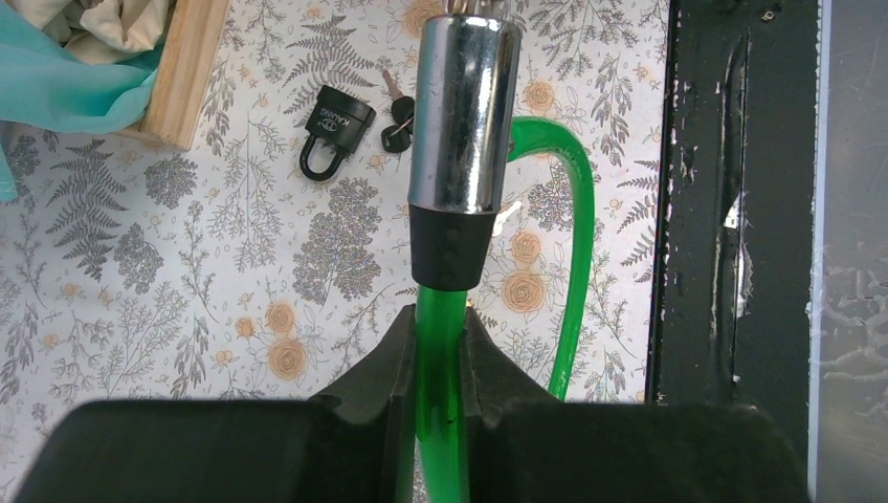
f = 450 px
The black padlock @ (340, 119) — how long is it? Roughly is fine. Answer: 88 millimetres
The black padlock @ (340, 119) — how wide is it in reality? Roughly is fine. Answer: 54 millimetres
Using depth, how far is the black padlock @ (340, 119) from the chrome cylinder @ (467, 75)? Roughly is fine. Answer: 368 millimetres
Which one's nearer, the black padlock @ (340, 119) or the chrome cylinder @ (467, 75)? Answer: the chrome cylinder
